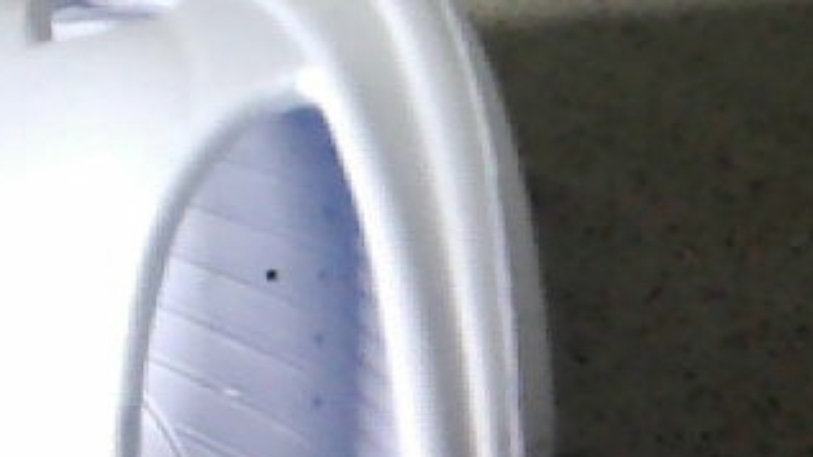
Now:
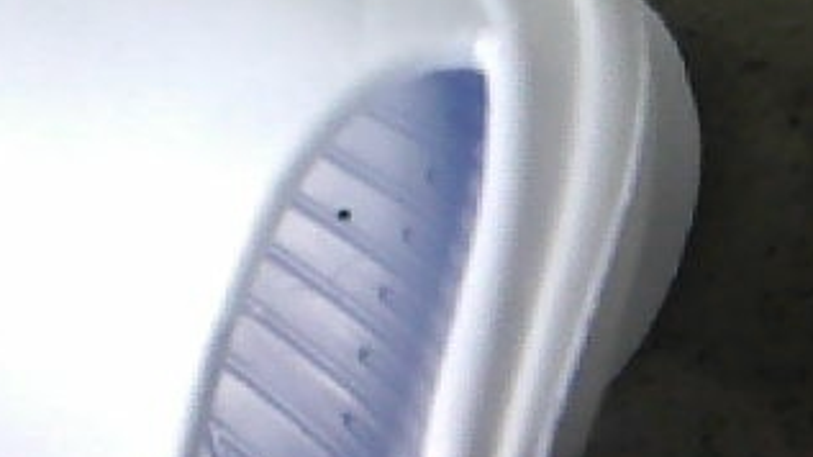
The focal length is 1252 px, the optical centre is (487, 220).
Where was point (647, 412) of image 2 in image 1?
hidden
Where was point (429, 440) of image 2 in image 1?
moved
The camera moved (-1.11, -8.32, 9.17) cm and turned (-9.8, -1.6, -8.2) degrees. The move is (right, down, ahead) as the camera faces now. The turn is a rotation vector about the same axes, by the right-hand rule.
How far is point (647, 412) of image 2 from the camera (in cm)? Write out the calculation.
In image 1: hidden, so can't triangulate
Depth ≈ 19.1 cm
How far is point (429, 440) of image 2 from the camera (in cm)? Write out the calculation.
In image 1: it moved, so can't triangulate
Depth ≈ 9.7 cm
